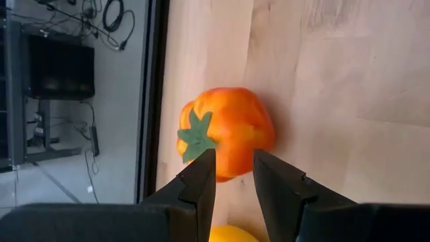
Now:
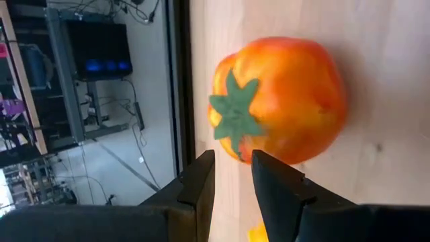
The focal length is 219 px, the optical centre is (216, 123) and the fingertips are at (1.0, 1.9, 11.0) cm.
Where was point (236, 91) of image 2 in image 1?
[196, 123]
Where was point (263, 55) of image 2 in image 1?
[213, 98]
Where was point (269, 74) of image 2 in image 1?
[217, 109]
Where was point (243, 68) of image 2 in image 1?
[200, 107]
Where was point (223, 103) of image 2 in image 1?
[188, 134]
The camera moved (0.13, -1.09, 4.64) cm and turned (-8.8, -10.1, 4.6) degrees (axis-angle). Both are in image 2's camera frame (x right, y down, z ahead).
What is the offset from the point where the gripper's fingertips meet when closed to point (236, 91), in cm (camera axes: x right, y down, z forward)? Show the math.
In image 1: (196, 123)
Lens distortion: small
Without the rotation = (196, 123) rotated by (8.8, 10.1, -4.6) degrees = (233, 89)
Shift in x = 233 - 236 = -3 px, too small to triangulate
Depth ≈ 11.6 cm
Right of the camera = (x - centre x) · depth / focal length = (236 - 216) · 11.6 / 219 = 1.1 cm
Down from the camera = (y - centre y) · depth / focal length = (91 - 123) · 11.6 / 219 = -1.7 cm
From the fingertips = (right, down, depth) - fingertips = (1.1, -1.7, 11.6) - (1.0, 1.9, 11.0) = (0.1, -3.6, 0.6) cm
Is that point where the fingertips would close? no
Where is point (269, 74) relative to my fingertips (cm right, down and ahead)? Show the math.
In image 1: (217, 109)
Lens distortion: small
Without the rotation = (217, 109) rotated by (8.8, 10.1, -4.6) degrees = (254, 72)
Shift in x = 254 - 269 = -15 px
Pixels from centre = 254 - 216 = 38 px
Depth = (focal length · move right - pixels from centre · move ahead) / shift = (219 · 0.13 - 38 · 4.64) / (-15) = (28.47 - 176.32) / (-15) = -147.85 / (-15) = 9.9 cm
Right of the camera = (x - centre x) · depth / focal length = (269 - 216) · 9.9 / 219 = 2.4 cm
Down from the camera = (y - centre y) · depth / focal length = (74 - 123) · 9.9 / 219 = -2.2 cm
From the fingertips = (right, down, depth) - fingertips = (2.4, -2.2, 9.9) - (1.0, 1.9, 11.0) = (1.4, -4.1, -1.1) cm
Is that point where the fingertips would close? no
